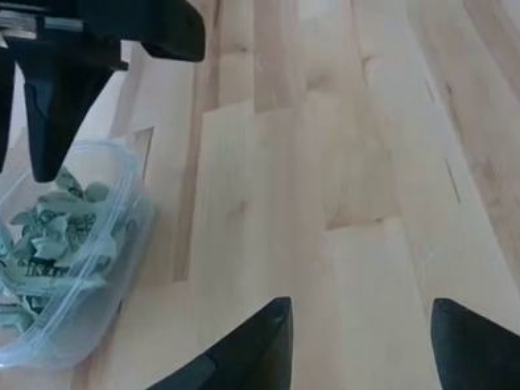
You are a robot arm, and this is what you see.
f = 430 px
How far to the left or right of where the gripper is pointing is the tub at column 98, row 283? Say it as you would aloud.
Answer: thirteen centimetres left
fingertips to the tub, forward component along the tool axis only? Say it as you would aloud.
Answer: eleven centimetres
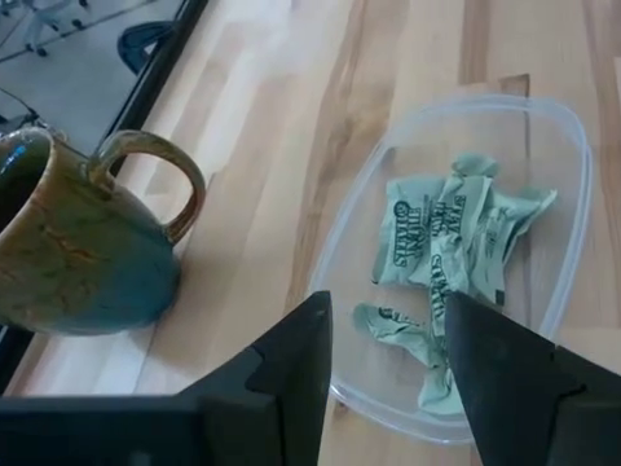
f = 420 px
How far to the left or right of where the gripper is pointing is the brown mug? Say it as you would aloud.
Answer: fifteen centimetres left
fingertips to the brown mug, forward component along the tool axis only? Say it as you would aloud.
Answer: nine centimetres
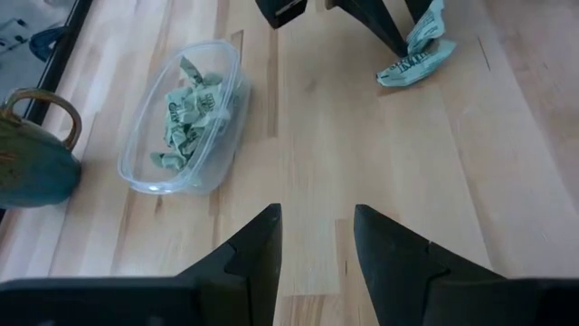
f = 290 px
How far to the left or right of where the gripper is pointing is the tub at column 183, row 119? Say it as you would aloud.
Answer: ten centimetres left
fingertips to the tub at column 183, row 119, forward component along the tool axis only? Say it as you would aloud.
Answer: fifteen centimetres
